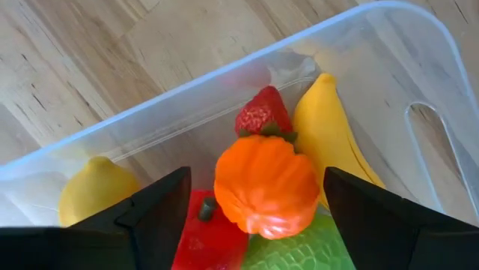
Suppose a hand passes sideways just in front of the lens, blocking the banana at (325,141) later than the lemon at (103,184). From which side, right or left, did it enter? -> Left.
Suppose the lemon at (103,184) and the banana at (325,141) switched positions. On which side of the banana at (325,141) would the lemon at (103,184) then be, left or right? -> Right.
Starting a slow upward pan at the bottom of the picture, which would a viewer see before the other: the lemon at (103,184) or the banana at (325,141)? -> The lemon.
Scrolling through this picture from its lower end, which of the lemon at (103,184) or the red fruit at (263,111) do you come across first? -> The lemon.
